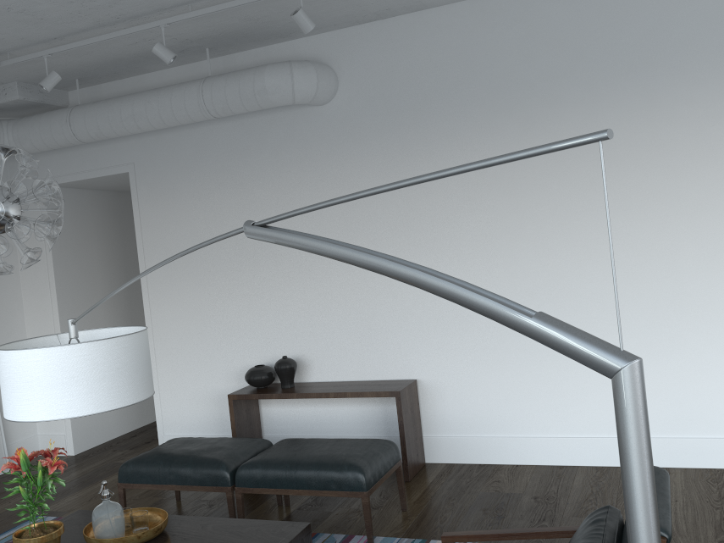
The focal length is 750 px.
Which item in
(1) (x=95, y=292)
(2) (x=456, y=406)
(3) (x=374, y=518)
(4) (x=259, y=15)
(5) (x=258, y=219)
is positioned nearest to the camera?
(3) (x=374, y=518)

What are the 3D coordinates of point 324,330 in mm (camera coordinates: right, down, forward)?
(-286, 451, 5737)

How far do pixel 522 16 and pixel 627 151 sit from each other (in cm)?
114

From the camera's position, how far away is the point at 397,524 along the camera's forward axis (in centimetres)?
440

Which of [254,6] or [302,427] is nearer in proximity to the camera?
[254,6]

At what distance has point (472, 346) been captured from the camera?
210 inches

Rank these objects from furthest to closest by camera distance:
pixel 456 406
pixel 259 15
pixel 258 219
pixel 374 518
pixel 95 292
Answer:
pixel 95 292 → pixel 258 219 → pixel 456 406 → pixel 259 15 → pixel 374 518

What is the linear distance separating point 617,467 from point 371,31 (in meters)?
3.44

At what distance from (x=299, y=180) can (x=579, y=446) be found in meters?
2.76

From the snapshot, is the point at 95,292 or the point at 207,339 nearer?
the point at 207,339

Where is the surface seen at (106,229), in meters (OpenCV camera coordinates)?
(-2.54, -0.41, 7.37)

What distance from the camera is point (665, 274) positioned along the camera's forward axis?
4.83m

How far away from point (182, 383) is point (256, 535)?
308 centimetres

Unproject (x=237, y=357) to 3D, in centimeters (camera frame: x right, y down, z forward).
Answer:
(-100, 69, 604)

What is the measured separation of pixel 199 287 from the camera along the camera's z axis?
612 cm

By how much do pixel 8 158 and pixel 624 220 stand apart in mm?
5320

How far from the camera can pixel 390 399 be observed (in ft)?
18.3

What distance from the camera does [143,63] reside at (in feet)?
19.1

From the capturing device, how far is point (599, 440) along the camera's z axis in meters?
5.05

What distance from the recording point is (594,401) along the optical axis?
5.06m

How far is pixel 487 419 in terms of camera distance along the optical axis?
533 cm

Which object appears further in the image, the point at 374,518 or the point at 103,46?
the point at 103,46

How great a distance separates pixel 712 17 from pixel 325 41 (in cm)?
259
